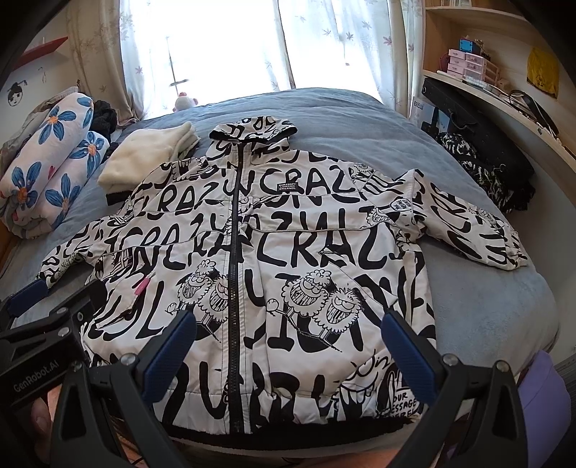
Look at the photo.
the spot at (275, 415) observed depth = 6.5in.
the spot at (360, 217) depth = 14.9in.
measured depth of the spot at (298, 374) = 7.5in.
